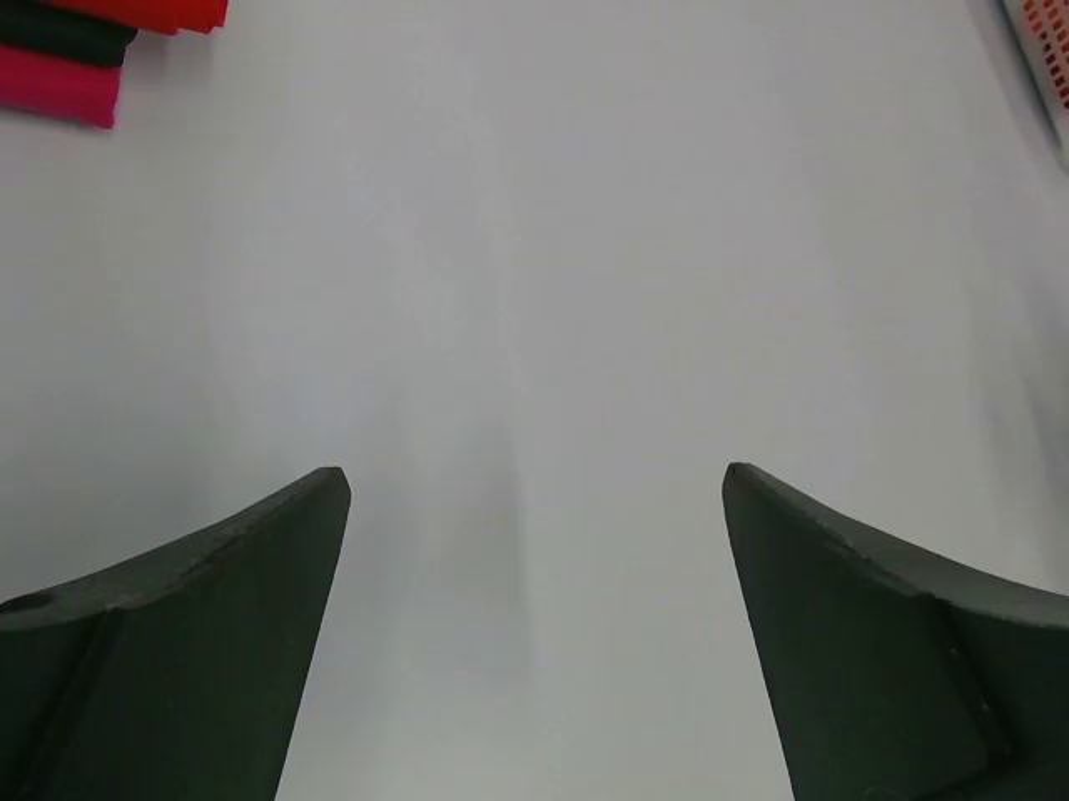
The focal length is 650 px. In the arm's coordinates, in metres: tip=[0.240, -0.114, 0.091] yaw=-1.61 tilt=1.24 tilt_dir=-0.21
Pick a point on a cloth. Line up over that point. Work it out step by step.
Cloth: at (45, 84)
Where the gripper would land: (422, 526)
Error right in the picture ~ -0.124 m
Error up in the picture ~ 0.115 m
Picture right, in the arm's axes = (cos(yaw), sin(yaw)) = (cos(-1.61), sin(-1.61)) = (-0.039, -0.999)
Picture up, in the arm's axes = (-sin(yaw), cos(yaw)) = (0.999, -0.039)
Move = error right * picture right + error up * picture up = -0.124 * (-0.039, -0.999) + 0.115 * (0.999, -0.039) = (0.120, 0.119) m
Goal = tip + move = (0.240, -0.114) + (0.120, 0.119) = (0.360, 0.005) m
Distance to move = sqrt(0.120**2 + 0.119**2) = 0.169 m
Already lined up (within 0.02 m)? 0.169 >= 0.02, so no
